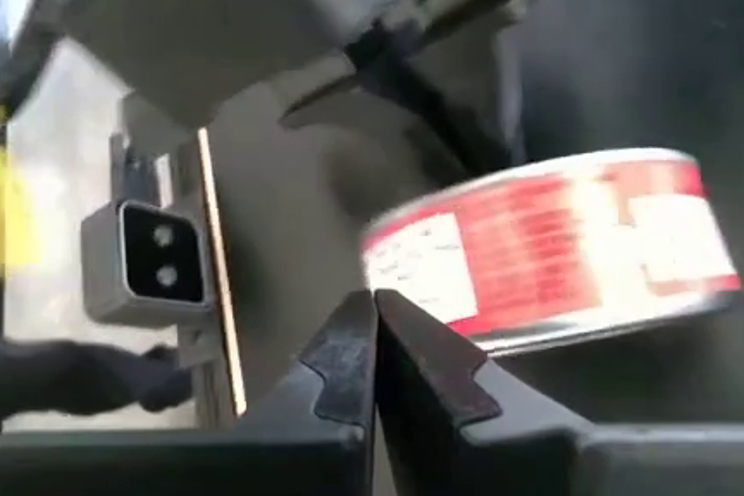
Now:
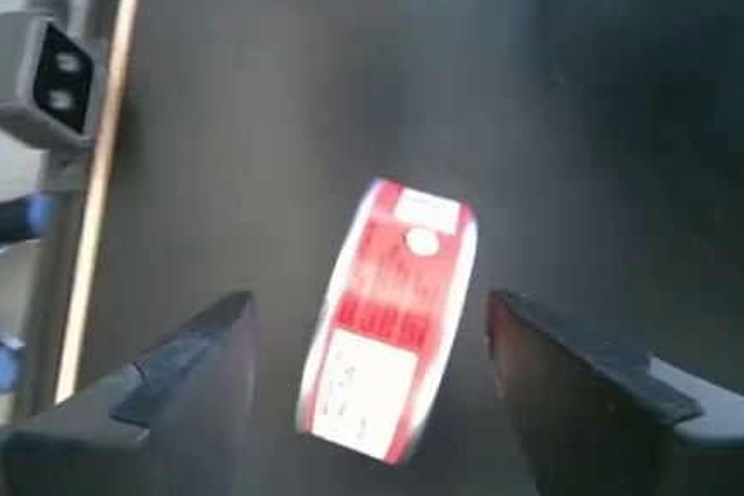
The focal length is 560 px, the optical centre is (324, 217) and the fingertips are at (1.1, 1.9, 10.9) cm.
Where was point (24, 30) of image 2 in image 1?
[111, 225]
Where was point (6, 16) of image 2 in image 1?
[89, 219]
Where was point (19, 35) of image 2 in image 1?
[108, 232]
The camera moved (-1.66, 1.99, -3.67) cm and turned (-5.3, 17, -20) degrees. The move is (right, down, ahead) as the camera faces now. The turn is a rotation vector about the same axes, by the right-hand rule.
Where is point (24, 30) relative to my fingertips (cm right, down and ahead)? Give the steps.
In image 1: (111, 225)
Lens distortion: small
Corrected for the turn = (111, 225) rotated by (5.3, -17, 20) degrees = (-88, 50)
Shift in x = -88 − 24 = -112 px
Pixels from centre = -88 − 324 = -412 px
Depth = (focal length × move right − pixels from centre × move ahead) / shift = (560 × (-1.66) − (-412) × (-3.67)) / (-112) = (-929.6 − 1512.04) / (-112) = -2441.64 / (-112) = 21.8 cm
Right of the camera ≈ -11.8 cm
Down from the camera ≈ -7.4 cm
Offset = (right, down, depth) − fingertips = (-11.8, -7.4, 21.8) − (1.1, 1.9, 10.9) = (-12.9, -9.3, 10.9) cm
Between the fingers? no
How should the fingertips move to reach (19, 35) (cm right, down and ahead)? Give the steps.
In image 1: (108, 232)
Lens distortion: small
Corrected for the turn = (108, 232) rotated by (5.3, -17, 20) degrees = (-94, 57)
Shift in x = -94 − 19 = -113 px
Pixels from centre = -94 − 324 = -418 px
Depth = (focal length × move right − pixels from centre × move ahead) / shift = (560 × (-1.66) − (-418) × (-3.67)) / (-113) = (-929.6 − 1534.06) / (-113) = -2463.66 / (-113) = 21.8 cm
Right of the camera ≈ -12.0 cm
Down from the camera ≈ -7.2 cm
Offset = (right, down, depth) − fingertips = (-12.0, -7.2, 21.8) − (1.1, 1.9, 10.9) = (-13.1, -9.1, 10.9) cm
Between the fingers? no
